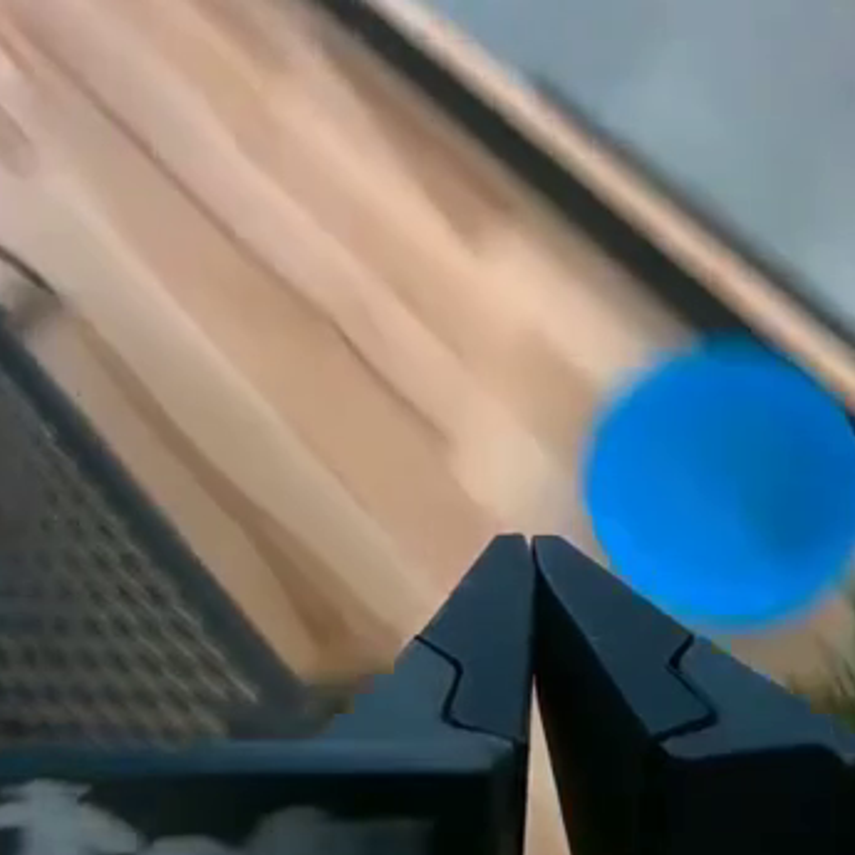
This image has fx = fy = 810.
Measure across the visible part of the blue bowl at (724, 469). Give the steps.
Actual span: about 12.1 cm
Edges: (627, 388), (827, 588)
Span in the image = sqrt((827 - 627)^2 + (588 - 388)^2) = 283 px
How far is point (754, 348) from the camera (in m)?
0.396
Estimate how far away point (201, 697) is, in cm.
27.0
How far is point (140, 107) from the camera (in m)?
0.496
